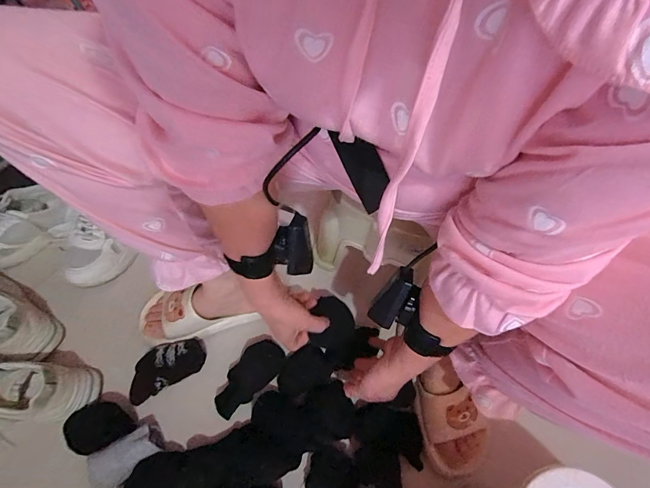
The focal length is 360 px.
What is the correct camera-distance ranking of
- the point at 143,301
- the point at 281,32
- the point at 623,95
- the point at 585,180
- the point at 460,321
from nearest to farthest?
the point at 623,95, the point at 585,180, the point at 281,32, the point at 460,321, the point at 143,301

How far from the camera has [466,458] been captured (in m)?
0.512

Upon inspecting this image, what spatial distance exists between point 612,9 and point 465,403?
1.727ft

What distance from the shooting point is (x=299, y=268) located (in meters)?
0.457

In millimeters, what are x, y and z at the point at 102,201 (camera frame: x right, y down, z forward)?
(-219, -41, 380)

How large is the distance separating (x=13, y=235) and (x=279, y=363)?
553 millimetres

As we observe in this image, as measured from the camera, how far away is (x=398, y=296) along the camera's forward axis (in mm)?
394

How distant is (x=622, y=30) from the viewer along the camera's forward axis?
0.110 meters

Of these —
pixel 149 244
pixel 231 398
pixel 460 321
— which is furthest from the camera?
pixel 231 398

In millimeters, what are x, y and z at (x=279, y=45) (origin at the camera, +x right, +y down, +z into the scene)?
(-25, -113, 217)

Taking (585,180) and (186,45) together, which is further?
(186,45)

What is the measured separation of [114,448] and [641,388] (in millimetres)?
625

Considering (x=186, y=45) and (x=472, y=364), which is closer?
(x=186, y=45)

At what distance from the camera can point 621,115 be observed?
14.9cm

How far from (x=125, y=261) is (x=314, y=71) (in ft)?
2.066

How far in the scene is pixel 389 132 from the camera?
0.245 meters

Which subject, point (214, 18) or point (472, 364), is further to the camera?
point (472, 364)

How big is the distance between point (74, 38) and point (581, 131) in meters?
0.357

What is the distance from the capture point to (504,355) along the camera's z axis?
0.342 metres

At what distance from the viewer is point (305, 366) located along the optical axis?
0.607 metres

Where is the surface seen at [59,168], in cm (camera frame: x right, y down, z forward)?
(-23.5, -6.6, 34.4)

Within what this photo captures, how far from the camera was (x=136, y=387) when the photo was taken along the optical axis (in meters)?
0.594

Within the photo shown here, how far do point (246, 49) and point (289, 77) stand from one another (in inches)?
1.15
